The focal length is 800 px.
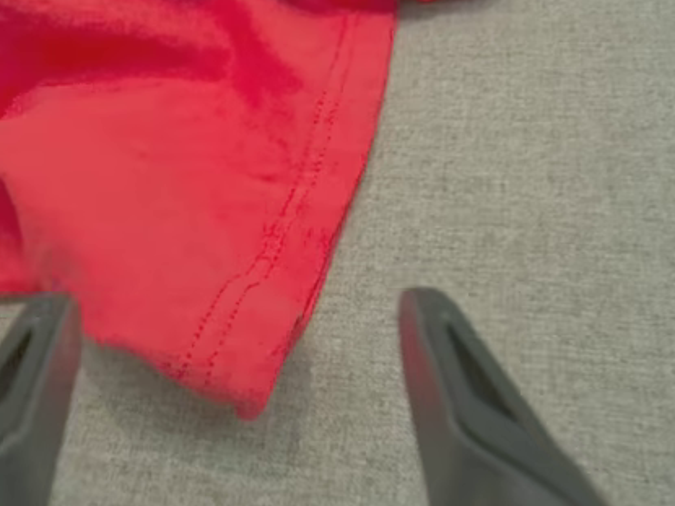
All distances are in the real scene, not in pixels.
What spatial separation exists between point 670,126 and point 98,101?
0.556ft

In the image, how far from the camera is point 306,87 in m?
0.249

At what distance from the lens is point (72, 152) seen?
0.200 meters

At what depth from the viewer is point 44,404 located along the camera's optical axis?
90 mm

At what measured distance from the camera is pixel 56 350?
0.096 meters

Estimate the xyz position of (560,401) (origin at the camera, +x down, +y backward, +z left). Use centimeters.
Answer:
(3.1, -18.0, -4.7)

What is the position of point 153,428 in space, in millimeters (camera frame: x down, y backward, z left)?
(40, -180, 42)

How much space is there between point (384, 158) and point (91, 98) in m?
0.098

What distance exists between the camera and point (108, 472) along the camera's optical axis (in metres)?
0.173

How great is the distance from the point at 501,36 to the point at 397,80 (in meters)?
0.041

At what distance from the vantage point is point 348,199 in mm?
219

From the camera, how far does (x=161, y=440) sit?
17.7cm

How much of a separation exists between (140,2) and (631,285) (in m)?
0.176

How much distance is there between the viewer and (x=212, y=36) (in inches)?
10.59

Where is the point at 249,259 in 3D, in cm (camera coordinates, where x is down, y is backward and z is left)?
(0.2, -20.2, 2.2)

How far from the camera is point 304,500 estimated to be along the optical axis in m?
0.167
